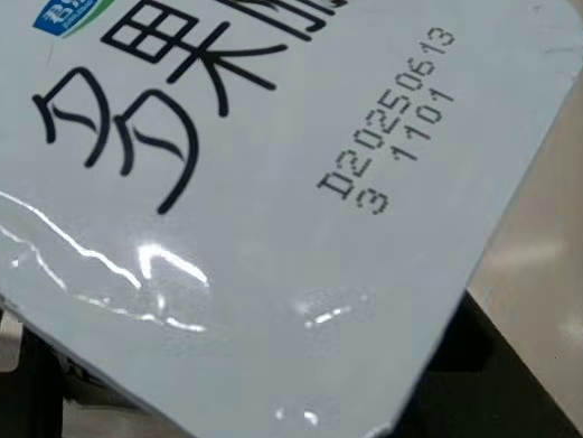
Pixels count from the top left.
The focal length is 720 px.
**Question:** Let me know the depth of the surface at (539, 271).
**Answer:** ~283 millimeters

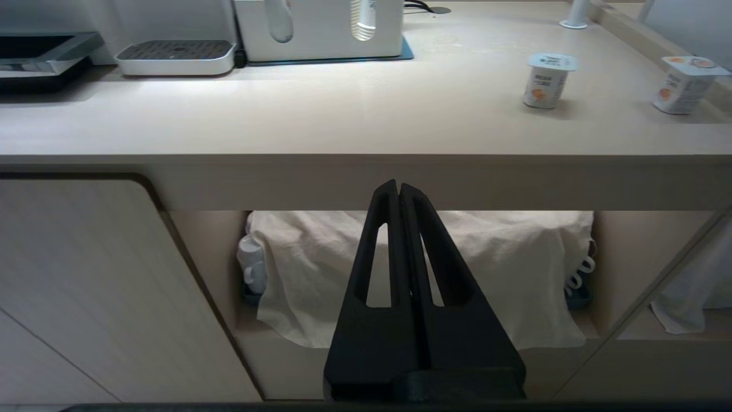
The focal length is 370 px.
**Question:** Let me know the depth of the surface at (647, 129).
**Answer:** ~496 millimeters

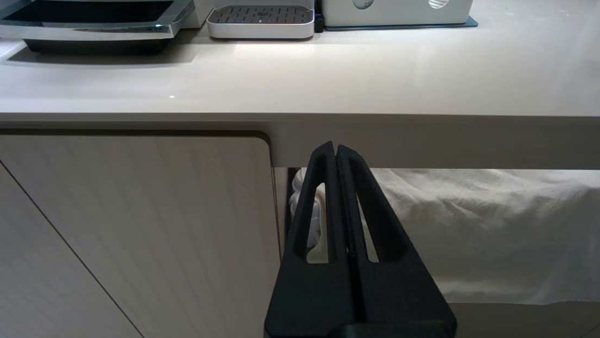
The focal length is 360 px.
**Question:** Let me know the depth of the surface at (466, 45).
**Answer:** ~612 millimeters

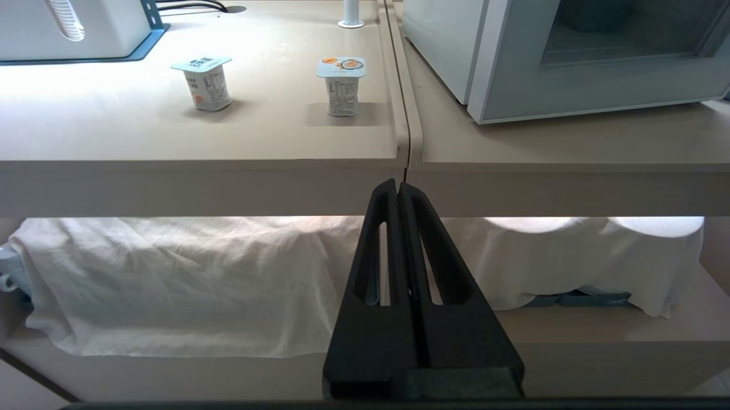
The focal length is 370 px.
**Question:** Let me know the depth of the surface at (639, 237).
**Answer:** ~701 millimeters

